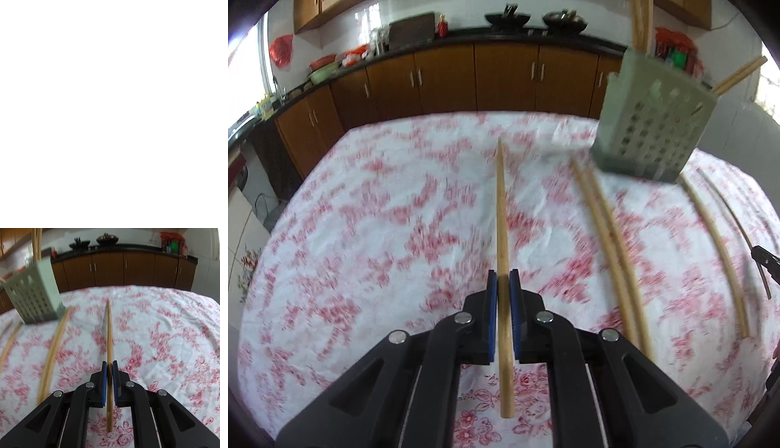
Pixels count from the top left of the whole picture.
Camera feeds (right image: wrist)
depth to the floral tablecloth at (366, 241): 15 centimetres.
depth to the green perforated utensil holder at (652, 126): 16 centimetres.
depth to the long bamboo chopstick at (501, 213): 16 centimetres.
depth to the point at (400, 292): 13 centimetres.
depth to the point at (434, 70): 99 centimetres.
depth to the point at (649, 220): 17 centimetres.
